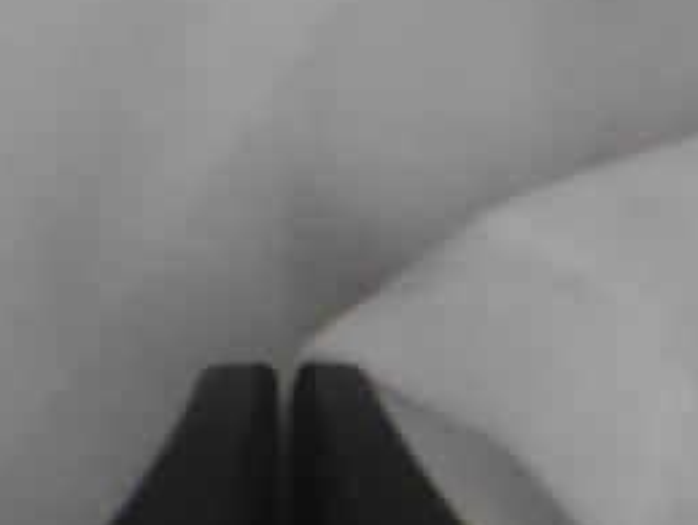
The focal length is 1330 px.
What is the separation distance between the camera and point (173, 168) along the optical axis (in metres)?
0.18

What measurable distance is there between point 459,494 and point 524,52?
0.185 feet

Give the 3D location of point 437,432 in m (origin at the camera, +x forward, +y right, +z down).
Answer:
(0.170, 0.011, 0.021)

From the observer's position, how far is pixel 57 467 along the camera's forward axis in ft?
0.59

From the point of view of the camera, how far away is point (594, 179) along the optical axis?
0.17 metres

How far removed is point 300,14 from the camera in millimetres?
173

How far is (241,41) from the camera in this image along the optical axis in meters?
0.17

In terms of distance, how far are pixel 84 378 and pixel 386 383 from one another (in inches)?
1.61

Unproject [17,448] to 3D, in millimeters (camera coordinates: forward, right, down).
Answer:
(180, -44, 25)

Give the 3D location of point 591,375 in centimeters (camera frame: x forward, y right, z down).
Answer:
(16.6, 2.9, 1.3)

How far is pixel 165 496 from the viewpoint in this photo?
95 mm

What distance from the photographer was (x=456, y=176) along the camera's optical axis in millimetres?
173

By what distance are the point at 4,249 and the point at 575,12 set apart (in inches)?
3.22

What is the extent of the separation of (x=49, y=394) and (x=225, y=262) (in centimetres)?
3.0

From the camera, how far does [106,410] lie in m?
0.18

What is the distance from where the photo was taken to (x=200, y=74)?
174 millimetres

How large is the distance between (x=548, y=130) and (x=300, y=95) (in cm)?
3.2
